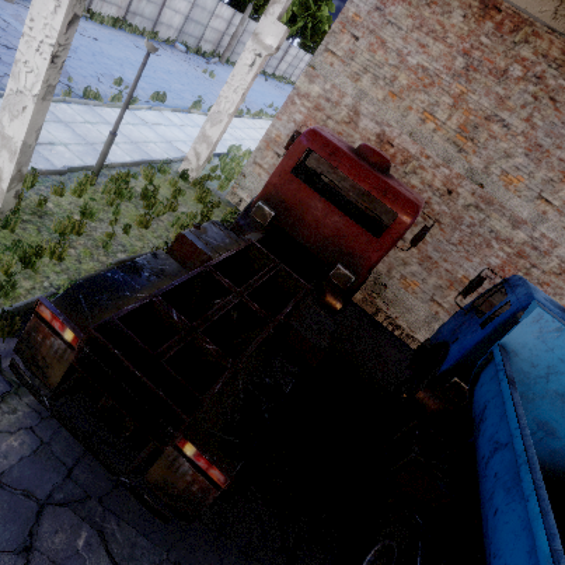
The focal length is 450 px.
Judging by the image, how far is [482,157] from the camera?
38.8 ft

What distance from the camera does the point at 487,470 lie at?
5835 millimetres

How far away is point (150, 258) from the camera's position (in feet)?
21.0

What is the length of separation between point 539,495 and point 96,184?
963 cm

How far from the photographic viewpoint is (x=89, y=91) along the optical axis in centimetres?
1332

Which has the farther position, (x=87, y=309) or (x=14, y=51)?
(x=14, y=51)

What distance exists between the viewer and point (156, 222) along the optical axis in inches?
406

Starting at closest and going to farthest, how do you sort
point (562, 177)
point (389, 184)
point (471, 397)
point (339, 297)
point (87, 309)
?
1. point (87, 309)
2. point (471, 397)
3. point (389, 184)
4. point (339, 297)
5. point (562, 177)

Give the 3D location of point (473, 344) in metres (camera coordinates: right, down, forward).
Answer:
(3.25, 1.07, 8.45)

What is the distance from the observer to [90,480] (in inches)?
194

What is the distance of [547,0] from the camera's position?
998cm

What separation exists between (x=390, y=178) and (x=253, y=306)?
4411mm

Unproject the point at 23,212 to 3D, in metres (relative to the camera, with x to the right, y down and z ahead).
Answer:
(-4.80, -1.30, 7.65)

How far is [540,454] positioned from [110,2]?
2743cm

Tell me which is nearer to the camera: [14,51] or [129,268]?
[129,268]

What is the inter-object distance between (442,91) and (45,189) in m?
9.60

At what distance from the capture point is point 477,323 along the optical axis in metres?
8.96

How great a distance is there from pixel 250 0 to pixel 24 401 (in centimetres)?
4418

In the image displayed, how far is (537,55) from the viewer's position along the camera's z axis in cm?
1093

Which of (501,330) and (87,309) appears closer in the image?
(87,309)

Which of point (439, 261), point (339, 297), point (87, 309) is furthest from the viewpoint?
point (439, 261)

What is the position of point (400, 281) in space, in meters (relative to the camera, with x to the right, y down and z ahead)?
(3.19, -0.05, 13.26)

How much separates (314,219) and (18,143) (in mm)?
5659
